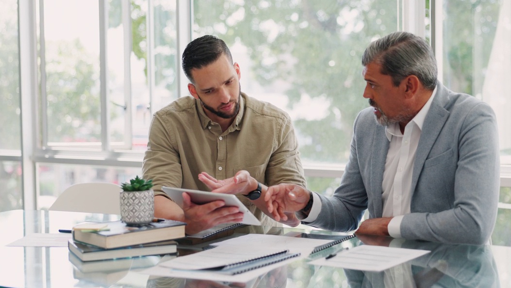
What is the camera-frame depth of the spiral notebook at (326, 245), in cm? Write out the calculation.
Opposite edges: (302, 236), (355, 236)
Physical span parallel to the image plane ≈ 15.3 cm
Apparent span = 355 - 302 = 53 px
Focal length ≈ 610 px
Distance from the camera = focal length * physical span / apparent span = 610 * 15.3 / 53 = 176.1 cm
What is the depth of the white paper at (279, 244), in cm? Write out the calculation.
Opposite edges: (216, 242), (322, 246)
Physical span parallel to the image plane ≈ 29.6 cm
Apparent span = sqrt((322 - 216)^2 + (246 - 242)^2) = 106 px
Distance from the camera = focal length * physical span / apparent span = 610 * 29.6 / 106 = 170.3 cm
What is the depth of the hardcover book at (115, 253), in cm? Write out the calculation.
Opposite edges: (69, 250), (176, 252)
Physical span parallel to the image plane ≈ 27.5 cm
Apparent span = sqrt((176 - 69)^2 + (252 - 250)^2) = 107 px
Distance from the camera = focal length * physical span / apparent span = 610 * 27.5 / 107 = 156.8 cm
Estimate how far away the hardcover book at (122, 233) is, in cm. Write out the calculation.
Opposite edges: (72, 237), (185, 230)
Physical span parallel to the image plane ≈ 29.4 cm
Apparent span = sqrt((185 - 72)^2 + (237 - 230)^2) = 113 px
Distance from the camera = focal length * physical span / apparent span = 610 * 29.4 / 113 = 158.7 cm
